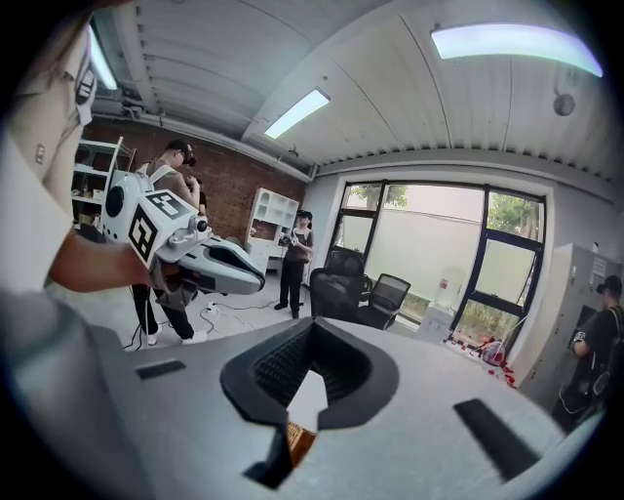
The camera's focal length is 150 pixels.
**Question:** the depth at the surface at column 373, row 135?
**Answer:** I'd estimate 71.4 in.

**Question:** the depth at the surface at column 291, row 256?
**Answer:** I'd estimate 75.8 in.

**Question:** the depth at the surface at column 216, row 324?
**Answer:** I'd estimate 54.5 in.

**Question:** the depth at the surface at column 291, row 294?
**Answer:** I'd estimate 80.8 in.

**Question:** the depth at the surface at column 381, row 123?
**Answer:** I'd estimate 60.0 in.

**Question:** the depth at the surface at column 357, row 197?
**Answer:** I'd estimate 118.5 in.

